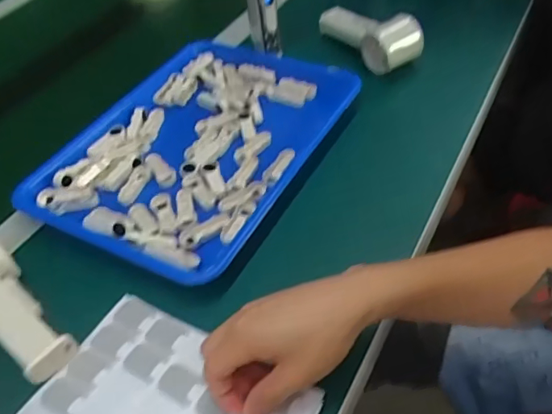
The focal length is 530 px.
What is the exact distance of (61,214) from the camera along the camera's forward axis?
542mm

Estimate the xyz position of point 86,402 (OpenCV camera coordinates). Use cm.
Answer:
(-14.3, 14.8, 40.5)

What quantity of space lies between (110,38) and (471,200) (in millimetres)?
851

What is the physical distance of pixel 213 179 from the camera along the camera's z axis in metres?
0.542

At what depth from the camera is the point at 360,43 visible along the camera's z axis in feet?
2.207

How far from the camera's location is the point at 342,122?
591 mm

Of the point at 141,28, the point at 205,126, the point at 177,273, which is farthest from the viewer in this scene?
the point at 141,28

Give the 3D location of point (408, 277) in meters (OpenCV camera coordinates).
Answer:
(0.093, 0.050, 0.368)

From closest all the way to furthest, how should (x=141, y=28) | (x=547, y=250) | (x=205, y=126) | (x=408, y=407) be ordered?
(x=547, y=250) < (x=205, y=126) < (x=408, y=407) < (x=141, y=28)

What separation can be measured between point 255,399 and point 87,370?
0.145 m

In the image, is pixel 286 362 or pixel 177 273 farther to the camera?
pixel 177 273

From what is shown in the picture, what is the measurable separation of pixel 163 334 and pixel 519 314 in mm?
282

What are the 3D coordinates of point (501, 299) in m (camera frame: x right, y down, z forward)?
(0.169, 0.069, 0.387)

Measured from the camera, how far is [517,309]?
1.279 ft

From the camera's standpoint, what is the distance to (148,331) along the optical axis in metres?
0.441

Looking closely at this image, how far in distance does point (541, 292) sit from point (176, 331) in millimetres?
288

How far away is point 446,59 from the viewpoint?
0.718m

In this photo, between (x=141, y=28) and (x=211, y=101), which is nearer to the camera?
(x=211, y=101)

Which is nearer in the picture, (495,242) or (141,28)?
(495,242)

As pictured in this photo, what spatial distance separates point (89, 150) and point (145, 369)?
265 mm

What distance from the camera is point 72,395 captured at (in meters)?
0.408

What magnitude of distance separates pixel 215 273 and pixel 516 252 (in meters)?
0.243

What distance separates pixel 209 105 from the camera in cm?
62.9
